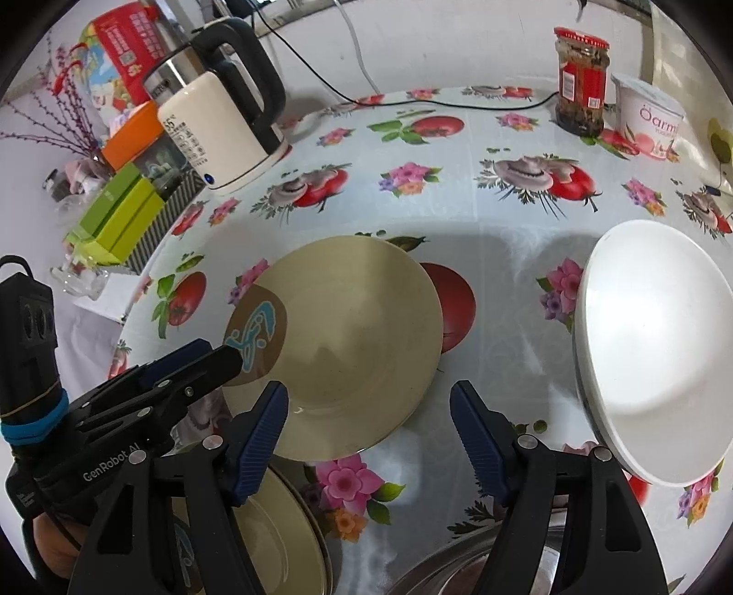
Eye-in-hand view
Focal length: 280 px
**Question:** depth from camera for point (281, 87)
Answer in cm. Roughly is fine. Tell me briefly.
**Answer:** Looks like 25 cm.

**Question:** Please tell me whether point (365, 440) or point (235, 279) is farther from the camera. Tell me briefly.
**Answer:** Point (235, 279) is further.

**Question:** Estimate depth: point (166, 441). Answer in cm. Roughly is fine. Tell me briefly.
**Answer:** Around 9 cm.

**Question:** Please report the distance between the lens and point (544, 274). Answer in cm. Roughly is fine. Tell me briefly.
**Answer:** Somewhere near 16 cm.

**Question:** Now find how far point (544, 274) is from point (281, 87). Answer in cm. Roughly is fine. Tell me briefly.
**Answer:** approx 34 cm

**Question:** What depth would a depth sensor at the camera report for point (441, 390)? Answer in cm. Roughly is fine. Tell me briefly.
**Answer:** Point (441, 390) sits about 15 cm away.

**Question:** Let me know the depth of point (419, 87). Answer in cm. Roughly is fine. Tell me briefly.
**Answer:** About 38 cm from the camera.

